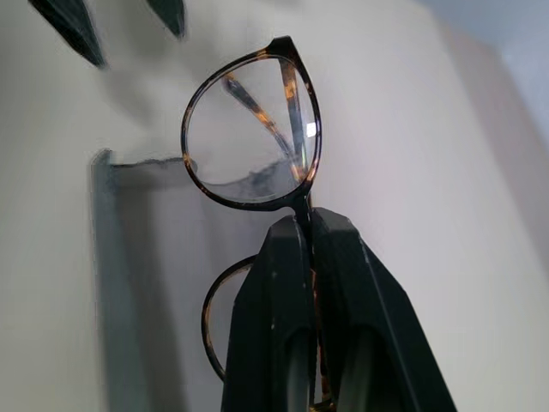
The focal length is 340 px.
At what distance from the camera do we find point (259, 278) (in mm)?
70

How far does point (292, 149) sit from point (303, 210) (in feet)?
0.087

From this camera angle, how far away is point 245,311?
65 millimetres

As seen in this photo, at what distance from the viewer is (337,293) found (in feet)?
0.213

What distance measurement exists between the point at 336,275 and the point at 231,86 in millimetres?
85

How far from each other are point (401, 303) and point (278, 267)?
2.5 cm

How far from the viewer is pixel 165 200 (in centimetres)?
20.3

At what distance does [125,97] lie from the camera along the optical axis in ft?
0.727

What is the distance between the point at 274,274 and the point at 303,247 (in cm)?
1.1

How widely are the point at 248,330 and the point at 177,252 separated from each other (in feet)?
0.462

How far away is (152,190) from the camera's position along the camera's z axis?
0.201 m

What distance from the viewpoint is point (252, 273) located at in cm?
7.2

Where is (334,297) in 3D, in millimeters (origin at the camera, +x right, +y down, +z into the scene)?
(13, 18, 66)

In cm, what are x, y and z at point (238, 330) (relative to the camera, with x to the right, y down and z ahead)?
(-0.6, 2.3, 6.2)

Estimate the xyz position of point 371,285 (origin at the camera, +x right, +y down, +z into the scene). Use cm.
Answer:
(2.0, 1.5, 6.5)

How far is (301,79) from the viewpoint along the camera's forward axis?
0.373 feet

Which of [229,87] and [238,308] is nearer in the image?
[238,308]

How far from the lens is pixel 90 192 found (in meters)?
0.182

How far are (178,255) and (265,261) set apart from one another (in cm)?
13.2
